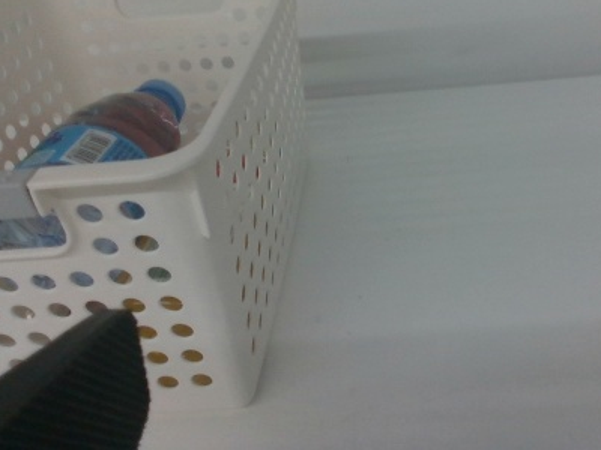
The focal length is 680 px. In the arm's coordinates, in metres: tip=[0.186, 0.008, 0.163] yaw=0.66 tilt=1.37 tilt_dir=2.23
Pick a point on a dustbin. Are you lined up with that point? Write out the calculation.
Dustbin: at (239, 167)
Where the gripper would land if lowered vertically: below the image
Gap right in the image ≈ -0.066 m
Gap up in the image ≈ 0.155 m
Image right, in the arm's axes = (cos(yaw), sin(yaw)) = (cos(0.66), sin(0.66)) = (0.790, 0.613)
Image up, in the arm's axes = (-sin(yaw), cos(yaw)) = (-0.613, 0.790)
Move = gap right · image right + gap up · image up = -0.066 · (0.790, 0.613) + 0.155 · (-0.613, 0.790) = (-0.147, 0.082) m
Goal = tip + move = (0.186, 0.008) + (-0.147, 0.082) = (0.039, 0.090) m
Distance to move = √((-0.147)² + 0.082²) = 0.168 m
Lined up (within 0.02 m)? 0.168 ≥ 0.02, so no
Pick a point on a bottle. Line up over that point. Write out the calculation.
Bottle: at (104, 135)
Where the gripper would land if lowered vertically: below the image
Gap right in the image ≈ -0.136 m
Gap up in the image ≈ 0.199 m
Image right, in the arm's axes = (cos(yaw), sin(yaw)) = (cos(0.66), sin(0.66)) = (0.790, 0.613)
Image up, in the arm's axes = (-sin(yaw), cos(yaw)) = (-0.613, 0.790)
Move = gap right · image right + gap up · image up = -0.136 · (0.790, 0.613) + 0.199 · (-0.613, 0.790) = (-0.229, 0.074) m
Goal = tip + move = (0.186, 0.008) + (-0.229, 0.074) = (-0.043, 0.082) m
Distance to move = √((-0.229)² + 0.074²) = 0.241 m
Lined up before the move (within 0.02 m)? 0.241 ≥ 0.02, so no
